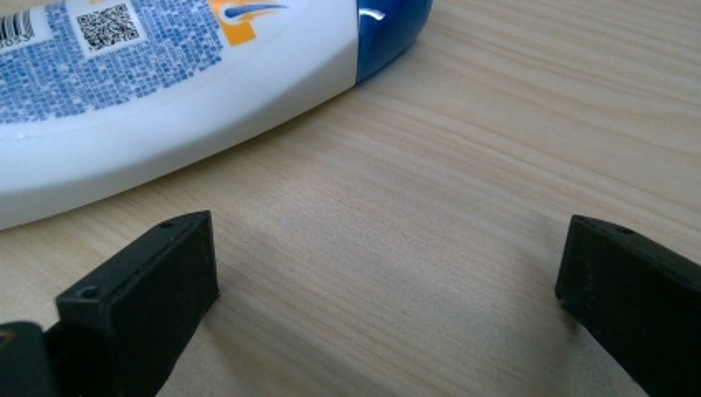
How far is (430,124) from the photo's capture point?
0.125 metres

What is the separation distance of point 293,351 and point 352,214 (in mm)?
42

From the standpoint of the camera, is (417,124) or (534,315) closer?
(534,315)

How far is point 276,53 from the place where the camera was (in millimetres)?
101

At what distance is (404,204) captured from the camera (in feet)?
0.366

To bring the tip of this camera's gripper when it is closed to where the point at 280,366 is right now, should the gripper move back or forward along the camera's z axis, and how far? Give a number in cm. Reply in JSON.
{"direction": "back", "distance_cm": 2.1}

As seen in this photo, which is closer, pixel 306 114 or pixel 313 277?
pixel 313 277

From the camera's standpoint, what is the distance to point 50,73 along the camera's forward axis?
0.088 m

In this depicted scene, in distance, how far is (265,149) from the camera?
120mm

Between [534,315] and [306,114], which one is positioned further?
[306,114]

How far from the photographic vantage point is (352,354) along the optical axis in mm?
92

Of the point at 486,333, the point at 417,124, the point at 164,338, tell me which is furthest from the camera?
the point at 417,124

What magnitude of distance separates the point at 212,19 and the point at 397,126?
0.213ft

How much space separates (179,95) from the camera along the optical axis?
94 mm

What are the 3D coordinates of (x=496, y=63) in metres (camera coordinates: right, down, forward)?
(0.057, -0.052, 0.138)

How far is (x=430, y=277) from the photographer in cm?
10.1

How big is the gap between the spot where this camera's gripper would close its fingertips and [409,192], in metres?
0.013

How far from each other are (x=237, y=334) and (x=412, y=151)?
7.7 centimetres

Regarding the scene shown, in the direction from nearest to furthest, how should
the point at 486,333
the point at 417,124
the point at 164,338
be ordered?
1. the point at 164,338
2. the point at 486,333
3. the point at 417,124

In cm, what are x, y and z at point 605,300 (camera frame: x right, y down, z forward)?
(5.1, 2.0, 7.1)

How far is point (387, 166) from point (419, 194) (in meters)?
0.014

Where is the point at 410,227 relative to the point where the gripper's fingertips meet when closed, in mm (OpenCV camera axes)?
(9, 2, -4)

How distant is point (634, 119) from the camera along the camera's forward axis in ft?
0.413

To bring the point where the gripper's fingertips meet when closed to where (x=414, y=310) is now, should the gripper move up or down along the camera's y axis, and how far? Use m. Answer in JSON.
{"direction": "down", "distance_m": 0.024}

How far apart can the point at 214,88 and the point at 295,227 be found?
45 mm

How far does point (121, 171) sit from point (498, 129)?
11.7cm

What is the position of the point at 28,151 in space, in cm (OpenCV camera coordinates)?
(-7.7, -1.1, 8.5)
